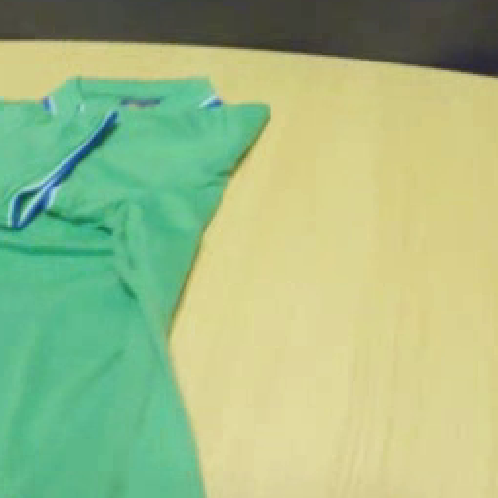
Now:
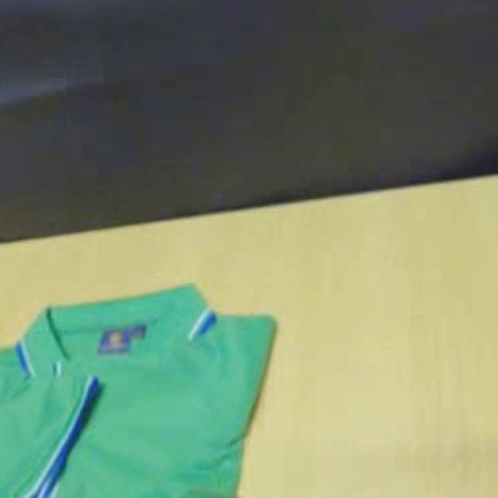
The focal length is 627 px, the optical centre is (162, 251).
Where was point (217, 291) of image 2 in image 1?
[224, 89]
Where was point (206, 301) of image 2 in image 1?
[214, 91]
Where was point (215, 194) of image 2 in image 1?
[235, 33]
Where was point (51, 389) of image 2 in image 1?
[72, 121]
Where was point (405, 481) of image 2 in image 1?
[349, 220]
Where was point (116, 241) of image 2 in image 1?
[141, 54]
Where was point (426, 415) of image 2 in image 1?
[373, 185]
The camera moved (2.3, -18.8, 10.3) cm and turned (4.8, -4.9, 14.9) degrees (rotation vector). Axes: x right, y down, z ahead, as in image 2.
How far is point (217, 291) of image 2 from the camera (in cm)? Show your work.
Match in image 1: (224, 89)
Lens distortion: too large to triangulate
Depth ≈ 53.1 cm
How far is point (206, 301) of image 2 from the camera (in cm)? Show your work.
Match in image 1: (214, 91)
Lens distortion: too large to triangulate
Depth ≈ 52.6 cm
